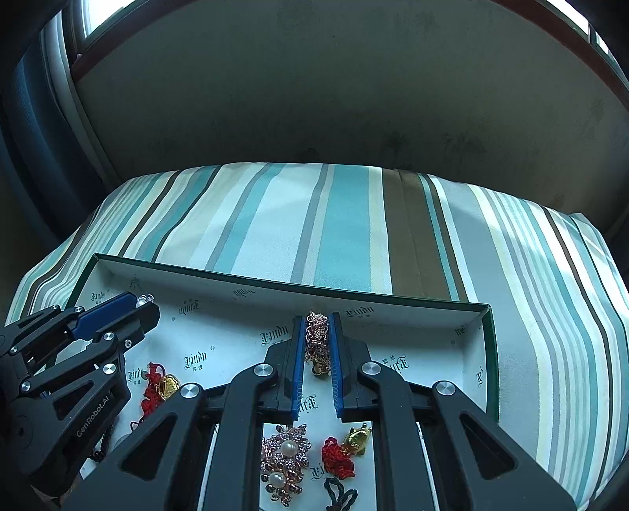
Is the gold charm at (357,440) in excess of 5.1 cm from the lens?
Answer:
Yep
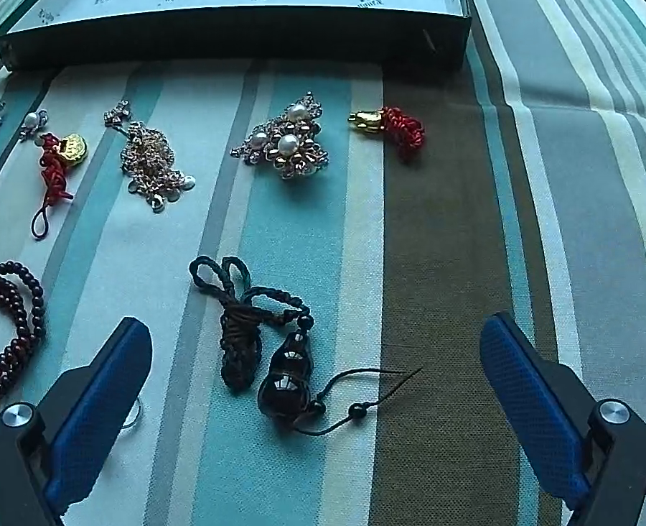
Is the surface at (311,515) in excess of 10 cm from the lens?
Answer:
Yep
